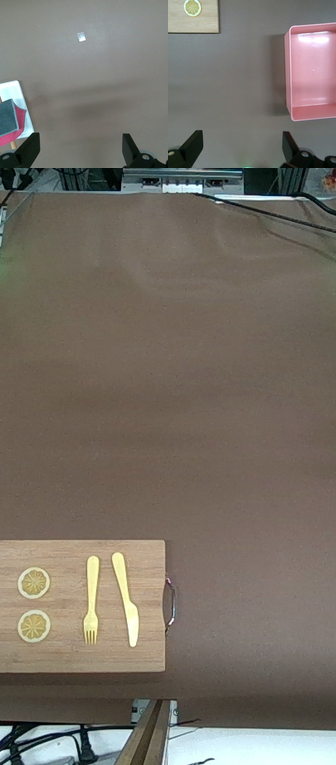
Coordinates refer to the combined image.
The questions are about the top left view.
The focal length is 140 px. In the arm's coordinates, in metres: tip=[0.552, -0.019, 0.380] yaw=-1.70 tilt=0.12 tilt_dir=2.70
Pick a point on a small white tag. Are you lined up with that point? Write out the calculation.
Small white tag: pixel (81, 36)
Spot straight below the gripper: (91, 79)
Offset right in the image ≈ -0.035 m
Offset up in the image ≈ 0.158 m
Image right, in the arm's axes = (cos(yaw), sin(yaw)) = (cos(-1.70), sin(-1.70)) = (-0.129, -0.992)
Image up, in the arm's axes = (-sin(yaw), cos(yaw)) = (0.992, -0.129)
Move = offset right × image right + offset up × image up = -0.035 × (-0.129, -0.992) + 0.158 × (0.992, -0.129) = (0.161, 0.014) m
Goal = tip + move = (0.552, -0.019) + (0.161, 0.014) = (0.713, -0.005) m
Length of the move = √(0.161² + 0.014²) = 0.162 m
Lined up (within 0.02 m)? 0.162 ≥ 0.02, so no
